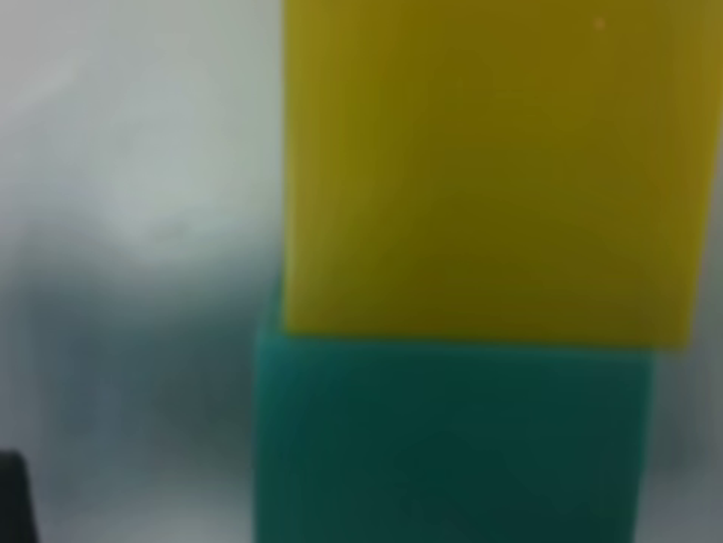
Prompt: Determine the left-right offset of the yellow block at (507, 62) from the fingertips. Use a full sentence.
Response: The left/right displacement of the yellow block at (507, 62) relative to the tool tip is 0.013m to the right.

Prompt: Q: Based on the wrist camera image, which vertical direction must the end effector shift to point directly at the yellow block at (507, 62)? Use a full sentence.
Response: Per the wrist feed, pointing the jaws at the yellow block at (507, 62) needs a move up.

